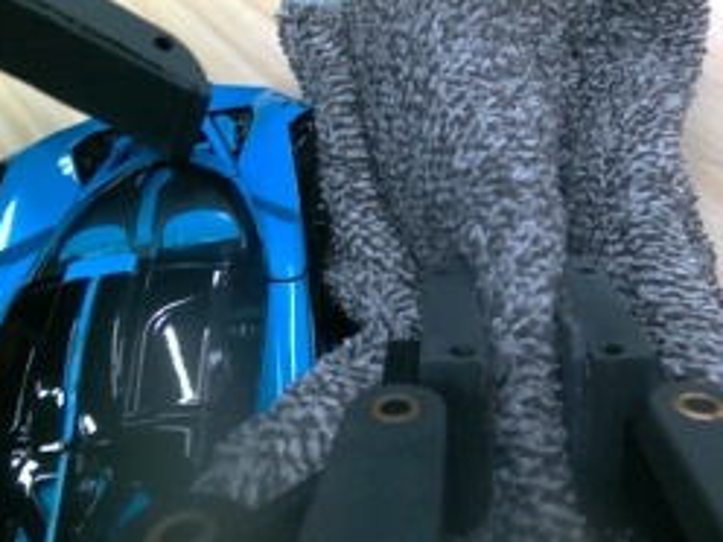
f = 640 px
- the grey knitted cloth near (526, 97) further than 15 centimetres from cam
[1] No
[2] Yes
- [1] No
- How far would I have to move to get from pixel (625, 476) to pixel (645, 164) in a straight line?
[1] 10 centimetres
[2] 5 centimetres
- [2] 5 centimetres
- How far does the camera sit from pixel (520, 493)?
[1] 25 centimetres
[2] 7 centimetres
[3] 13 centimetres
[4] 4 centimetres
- [2] 7 centimetres
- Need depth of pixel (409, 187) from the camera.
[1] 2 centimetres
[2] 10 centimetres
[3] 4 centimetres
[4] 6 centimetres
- [2] 10 centimetres
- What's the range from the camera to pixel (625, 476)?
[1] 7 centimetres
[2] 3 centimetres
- [1] 7 centimetres
